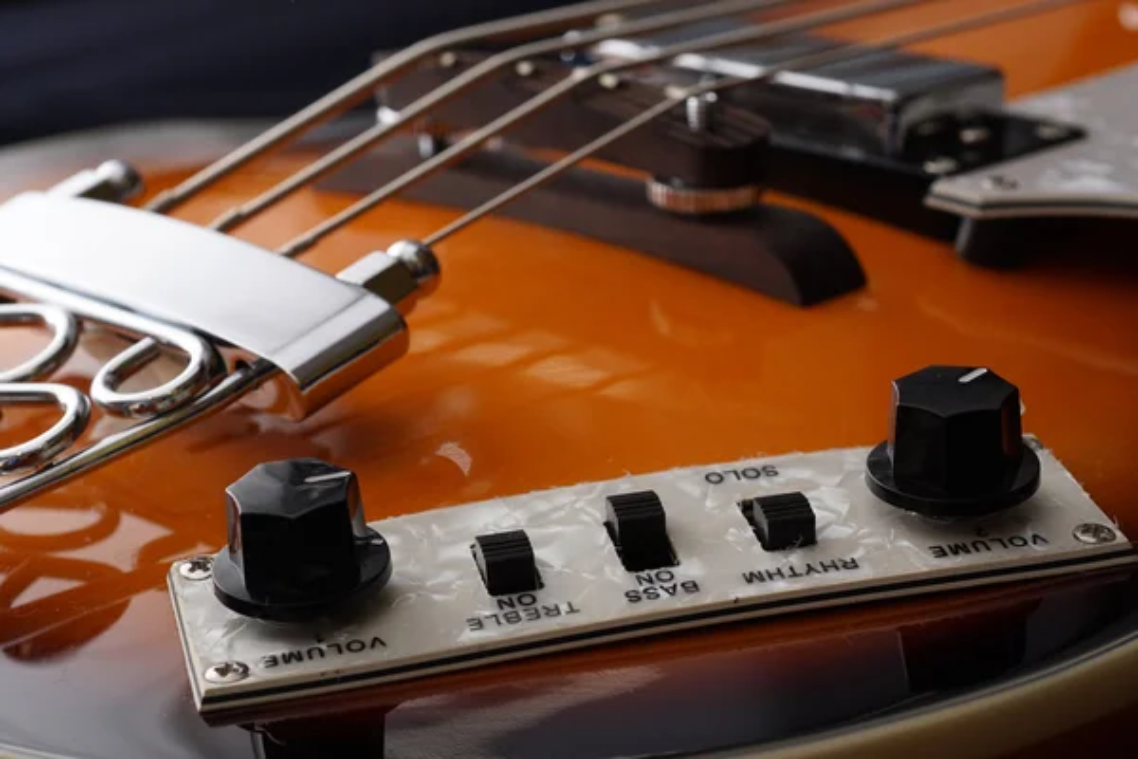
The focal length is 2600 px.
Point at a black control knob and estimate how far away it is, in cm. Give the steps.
Position in the image: (954, 444)
Opposite edges: (867, 462), (1021, 435)
Apparent size = √((1021 − 867)² + (462 − 435)²) = 156 px
Actual size ≈ 2.1 cm
Distance = focal length × actual size ÷ apparent size = 2600 × 2.1 ÷ 156 = 35.0 cm
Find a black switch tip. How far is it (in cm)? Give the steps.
Position in the image: (640, 530)
Opposite edges: (623, 494), (657, 568)
Apparent size = √((657 − 623)² + (568 − 494)²) = 81 px
Actual size ≈ 1.1 cm
Distance = focal length × actual size ÷ apparent size = 2600 × 1.1 ÷ 81 = 35.3 cm
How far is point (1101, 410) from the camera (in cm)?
40.4
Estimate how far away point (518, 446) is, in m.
0.398
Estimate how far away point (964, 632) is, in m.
0.340
